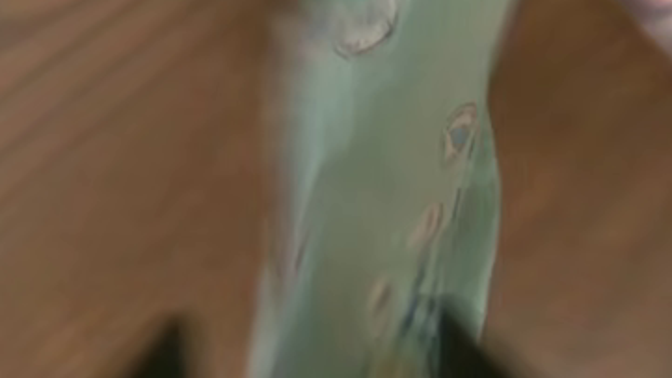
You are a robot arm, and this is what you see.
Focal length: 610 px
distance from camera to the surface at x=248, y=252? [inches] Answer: 8.6in
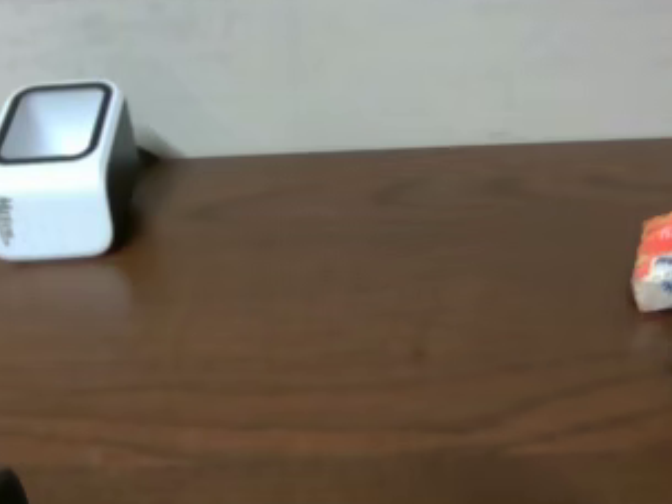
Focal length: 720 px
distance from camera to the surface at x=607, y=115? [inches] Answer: 23.4in
